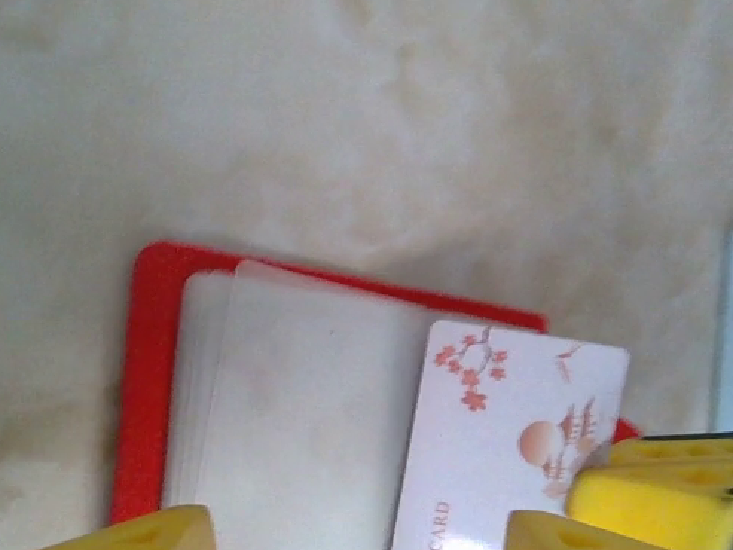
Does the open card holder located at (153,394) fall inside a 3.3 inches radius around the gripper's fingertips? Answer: Yes.
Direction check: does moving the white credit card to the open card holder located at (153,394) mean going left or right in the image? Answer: left
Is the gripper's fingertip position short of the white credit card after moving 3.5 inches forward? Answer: No.
